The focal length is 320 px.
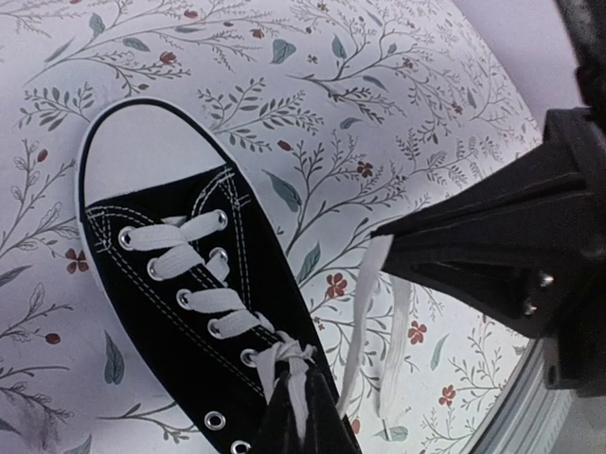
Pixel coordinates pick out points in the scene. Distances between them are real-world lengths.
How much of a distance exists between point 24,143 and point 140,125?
0.282 feet

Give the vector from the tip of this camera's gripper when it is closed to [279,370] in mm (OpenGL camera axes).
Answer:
(-8, 1, -10)

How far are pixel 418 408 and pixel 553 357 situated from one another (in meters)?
0.133

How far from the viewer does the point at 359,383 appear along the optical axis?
0.591 feet

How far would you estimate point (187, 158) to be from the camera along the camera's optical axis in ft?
0.452

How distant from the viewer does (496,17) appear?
42.7cm

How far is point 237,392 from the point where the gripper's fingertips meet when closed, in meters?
0.041

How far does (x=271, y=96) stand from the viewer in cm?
21.2

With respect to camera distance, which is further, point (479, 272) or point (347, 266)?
point (347, 266)

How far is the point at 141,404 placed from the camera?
12.9 centimetres

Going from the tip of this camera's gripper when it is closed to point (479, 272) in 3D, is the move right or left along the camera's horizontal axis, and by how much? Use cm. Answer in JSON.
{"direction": "right", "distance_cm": 6.8}

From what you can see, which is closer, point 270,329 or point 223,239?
point 270,329

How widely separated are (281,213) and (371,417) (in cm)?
14.2

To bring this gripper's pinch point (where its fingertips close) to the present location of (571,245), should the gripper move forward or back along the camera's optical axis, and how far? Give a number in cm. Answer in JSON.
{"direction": "back", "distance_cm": 2.9}

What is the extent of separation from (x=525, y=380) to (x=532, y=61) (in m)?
0.508

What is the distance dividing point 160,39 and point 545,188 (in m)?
0.237

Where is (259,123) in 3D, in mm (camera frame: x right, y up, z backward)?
(-26, 64, -202)

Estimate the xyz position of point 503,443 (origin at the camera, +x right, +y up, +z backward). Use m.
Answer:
(0.196, -0.213, -0.219)

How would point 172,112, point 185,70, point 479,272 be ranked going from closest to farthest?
point 479,272 → point 172,112 → point 185,70

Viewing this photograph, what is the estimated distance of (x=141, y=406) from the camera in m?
0.129

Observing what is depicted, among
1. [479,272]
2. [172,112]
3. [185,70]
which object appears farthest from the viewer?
[185,70]

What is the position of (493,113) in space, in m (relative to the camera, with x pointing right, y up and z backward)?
(0.258, 0.147, -0.363)

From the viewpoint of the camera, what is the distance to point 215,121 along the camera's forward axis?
0.620 feet

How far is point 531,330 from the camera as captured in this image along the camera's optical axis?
0.098 metres

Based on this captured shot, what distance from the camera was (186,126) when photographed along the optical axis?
0.143 metres

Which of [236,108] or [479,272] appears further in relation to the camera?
[236,108]

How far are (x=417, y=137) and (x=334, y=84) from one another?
3.43 inches
